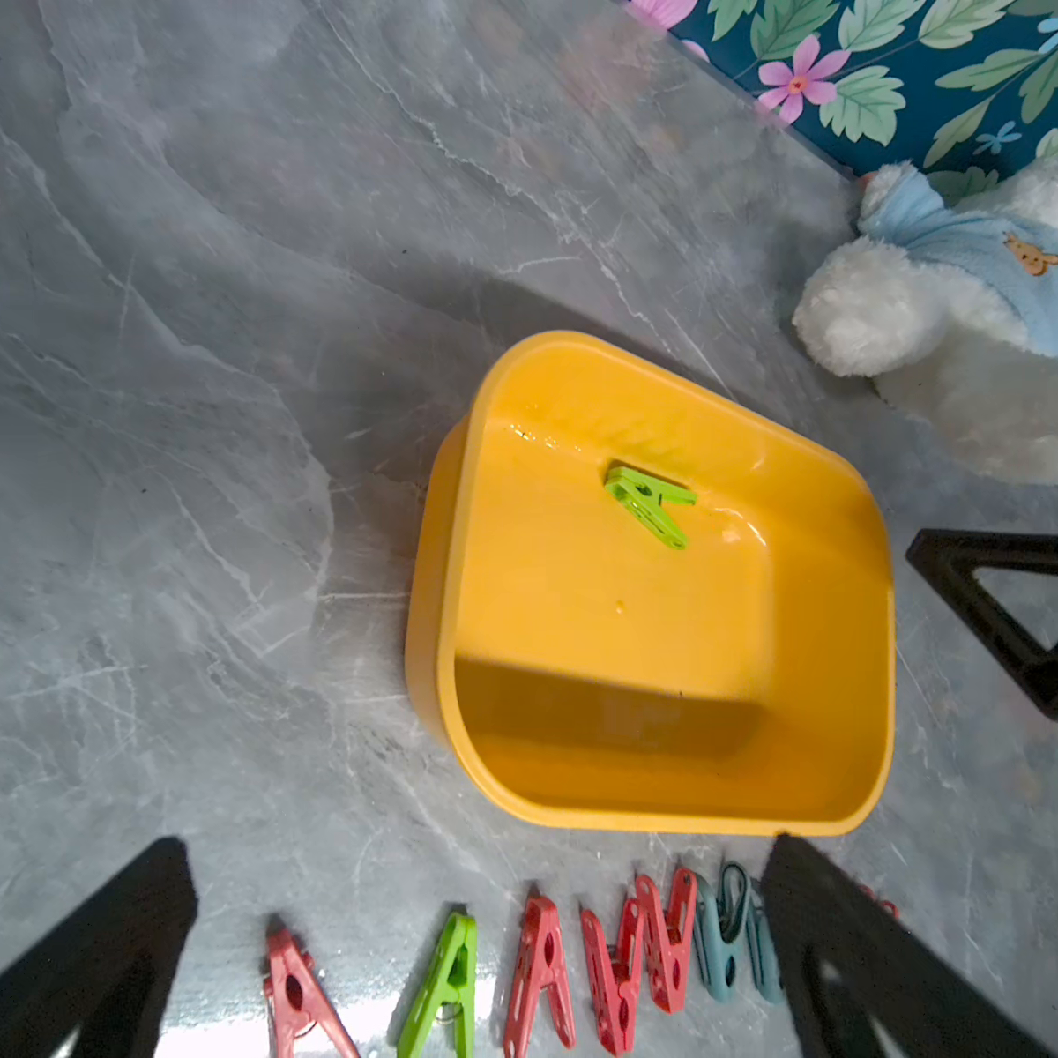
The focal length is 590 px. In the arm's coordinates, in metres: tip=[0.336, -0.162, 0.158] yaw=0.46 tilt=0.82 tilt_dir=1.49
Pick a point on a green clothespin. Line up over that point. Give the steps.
Green clothespin: at (450, 986)
Spot straight below the gripper: (300, 753)
Error right in the image ≈ 0.061 m
Error up in the image ≈ -0.085 m
Image right, in the arm's axes = (cos(yaw), sin(yaw)) = (cos(0.46), sin(0.46)) = (0.896, 0.444)
Image up, in the arm's axes = (-sin(yaw), cos(yaw)) = (-0.444, 0.896)
Move = error right * image right + error up * image up = 0.061 * (0.896, 0.444) + (-0.085) * (-0.444, 0.896) = (0.092, -0.049) m
Target = tip + move = (0.336, -0.162) + (0.092, -0.049) = (0.428, -0.211) m
Distance to move = sqrt(0.092^2 + (-0.049)^2) = 0.104 m
Lined up before the move (within 0.02 m)? 0.104 >= 0.02, so no
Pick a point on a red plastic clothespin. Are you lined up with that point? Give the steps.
Red plastic clothespin: at (614, 975)
Spot straight below the gripper: (300, 753)
Error right in the image ≈ 0.143 m
Error up in the image ≈ -0.099 m
Image right, in the arm's axes = (cos(yaw), sin(yaw)) = (cos(0.46), sin(0.46)) = (0.896, 0.444)
Image up, in the arm's axes = (-sin(yaw), cos(yaw)) = (-0.444, 0.896)
Move = error right * image right + error up * image up = 0.143 * (0.896, 0.444) + (-0.099) * (-0.444, 0.896) = (0.172, -0.025) m
Target = tip + move = (0.336, -0.162) + (0.172, -0.025) = (0.508, -0.187) m
Distance to move = sqrt(0.172^2 + (-0.025)^2) = 0.174 m
Lined up (within 0.02 m)? 0.174 >= 0.02, so no
